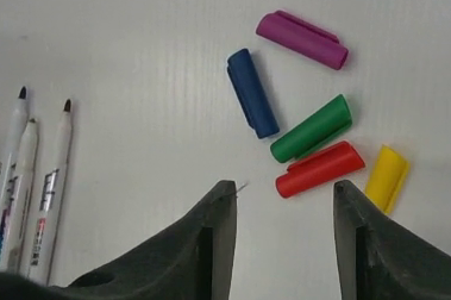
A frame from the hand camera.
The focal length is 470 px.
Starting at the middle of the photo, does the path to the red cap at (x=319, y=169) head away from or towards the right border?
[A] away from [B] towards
[B] towards
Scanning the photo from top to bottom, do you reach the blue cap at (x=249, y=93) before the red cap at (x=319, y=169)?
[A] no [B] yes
[B] yes
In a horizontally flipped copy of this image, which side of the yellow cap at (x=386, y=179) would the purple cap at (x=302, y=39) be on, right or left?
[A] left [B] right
[B] right
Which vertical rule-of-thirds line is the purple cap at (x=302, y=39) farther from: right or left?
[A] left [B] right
[A] left
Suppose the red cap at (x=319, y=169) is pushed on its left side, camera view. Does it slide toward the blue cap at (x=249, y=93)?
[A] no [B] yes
[A] no
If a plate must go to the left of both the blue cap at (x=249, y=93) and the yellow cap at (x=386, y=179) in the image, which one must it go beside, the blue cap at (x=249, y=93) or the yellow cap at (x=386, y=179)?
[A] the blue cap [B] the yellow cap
[A] the blue cap
